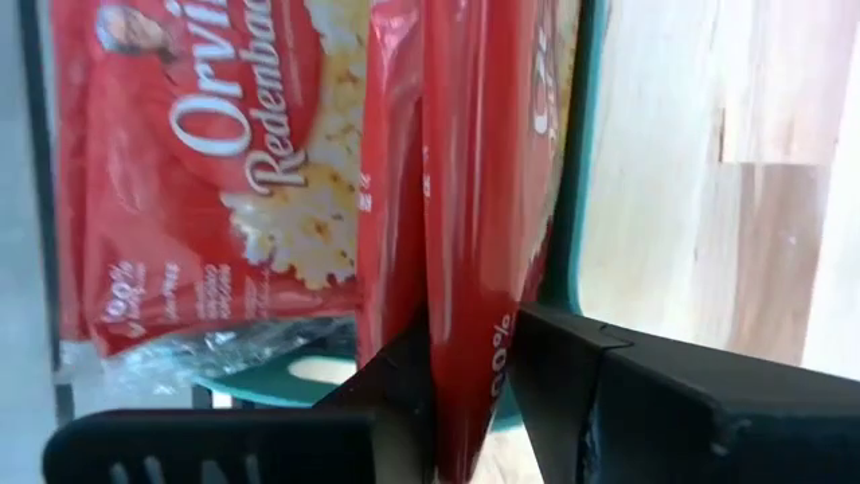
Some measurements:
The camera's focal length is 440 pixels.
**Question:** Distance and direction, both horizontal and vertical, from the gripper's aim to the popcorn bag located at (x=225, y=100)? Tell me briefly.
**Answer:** It needs 0.062 m left and 0.053 m up.

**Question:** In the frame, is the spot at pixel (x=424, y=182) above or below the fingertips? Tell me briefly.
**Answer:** In the frame, the spot at pixel (x=424, y=182) is above the fingertips.

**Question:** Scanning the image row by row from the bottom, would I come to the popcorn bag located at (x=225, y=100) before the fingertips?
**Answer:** No.

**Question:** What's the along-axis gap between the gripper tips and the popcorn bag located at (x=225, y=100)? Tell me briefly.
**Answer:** Close to 0.017 m.

